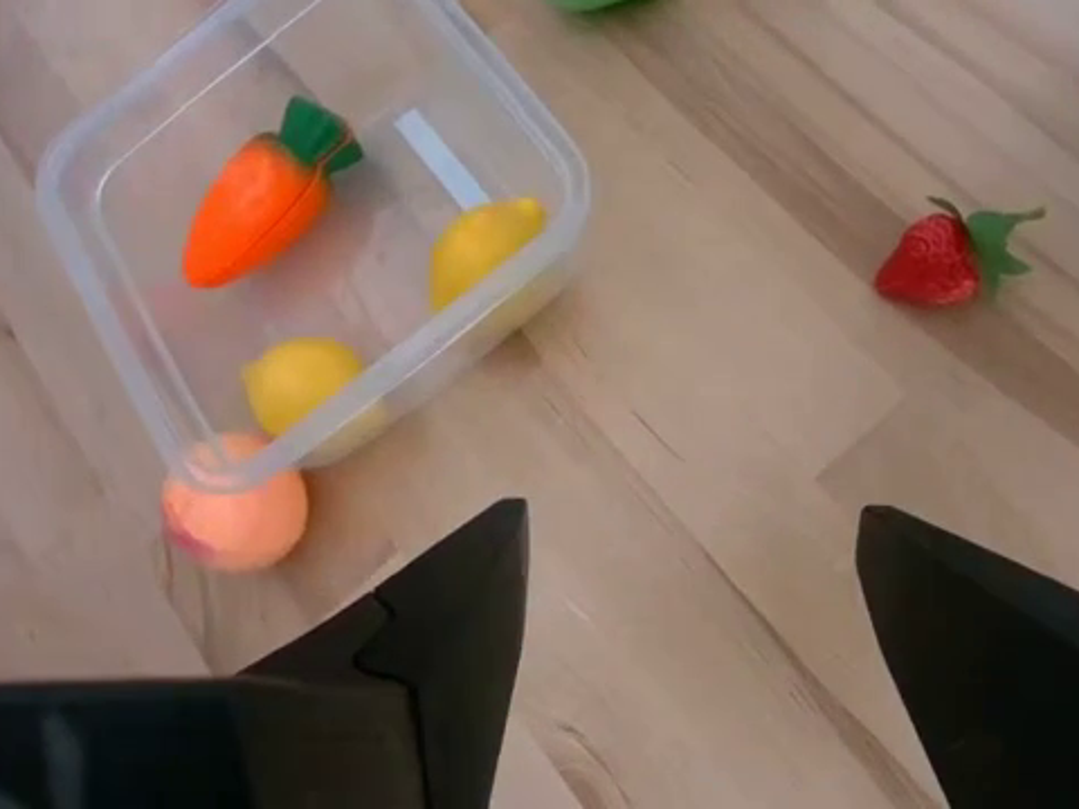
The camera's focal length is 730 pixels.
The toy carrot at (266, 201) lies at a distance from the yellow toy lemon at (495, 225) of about 10.3cm.
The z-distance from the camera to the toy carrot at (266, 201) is 29.1cm.
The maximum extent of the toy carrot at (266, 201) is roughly 9.3cm.
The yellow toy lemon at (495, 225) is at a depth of 26.2cm.
